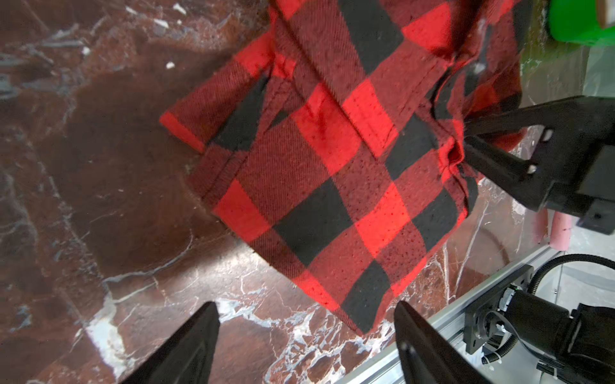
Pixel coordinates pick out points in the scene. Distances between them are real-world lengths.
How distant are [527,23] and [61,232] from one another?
33.3 cm

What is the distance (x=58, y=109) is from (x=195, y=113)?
5.3 centimetres

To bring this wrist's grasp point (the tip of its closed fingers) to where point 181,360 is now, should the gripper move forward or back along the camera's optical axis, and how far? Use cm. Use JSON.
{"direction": "back", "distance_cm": 2.6}

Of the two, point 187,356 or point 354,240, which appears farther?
point 354,240

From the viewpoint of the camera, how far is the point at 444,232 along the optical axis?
0.568ft

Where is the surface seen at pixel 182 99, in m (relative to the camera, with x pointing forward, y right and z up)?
(0.111, -0.064, 0.044)

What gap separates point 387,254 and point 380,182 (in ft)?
0.174

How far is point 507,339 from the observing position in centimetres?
37.6

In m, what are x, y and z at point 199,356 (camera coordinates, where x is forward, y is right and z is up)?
(0.080, -0.040, -0.058)

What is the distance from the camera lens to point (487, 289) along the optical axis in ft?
1.037

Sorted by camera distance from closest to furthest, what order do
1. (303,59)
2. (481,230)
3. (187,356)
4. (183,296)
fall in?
(187,356)
(303,59)
(183,296)
(481,230)

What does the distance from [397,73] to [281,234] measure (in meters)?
0.100

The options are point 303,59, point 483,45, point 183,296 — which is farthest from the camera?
point 483,45

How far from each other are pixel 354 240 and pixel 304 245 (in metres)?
0.035

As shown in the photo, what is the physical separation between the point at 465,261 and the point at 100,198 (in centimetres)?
36.1

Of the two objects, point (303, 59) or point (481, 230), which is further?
point (481, 230)

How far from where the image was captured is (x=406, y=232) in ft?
0.508

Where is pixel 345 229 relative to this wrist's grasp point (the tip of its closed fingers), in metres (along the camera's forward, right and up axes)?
(0.035, 0.024, 0.029)

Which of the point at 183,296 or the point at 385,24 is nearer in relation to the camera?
the point at 385,24

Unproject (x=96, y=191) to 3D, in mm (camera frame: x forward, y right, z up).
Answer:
(101, -98, 0)

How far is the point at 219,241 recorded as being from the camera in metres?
0.130

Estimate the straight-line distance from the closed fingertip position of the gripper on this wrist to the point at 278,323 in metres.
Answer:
0.078

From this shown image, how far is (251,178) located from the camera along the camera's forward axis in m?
0.102

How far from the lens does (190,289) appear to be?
4.95 inches

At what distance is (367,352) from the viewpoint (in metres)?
0.211

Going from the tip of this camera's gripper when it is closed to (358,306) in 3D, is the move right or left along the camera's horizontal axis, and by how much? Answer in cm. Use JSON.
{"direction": "right", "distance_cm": 3.7}

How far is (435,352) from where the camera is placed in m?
0.065
